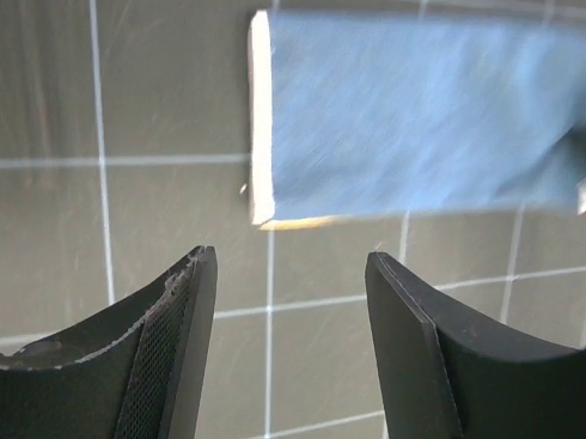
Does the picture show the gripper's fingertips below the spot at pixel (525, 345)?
No.

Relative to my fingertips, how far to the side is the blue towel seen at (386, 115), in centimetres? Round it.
It comes to 6 cm right.

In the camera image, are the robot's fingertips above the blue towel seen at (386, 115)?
No.

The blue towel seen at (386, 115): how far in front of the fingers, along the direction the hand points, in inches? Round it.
Approximately 7 in.

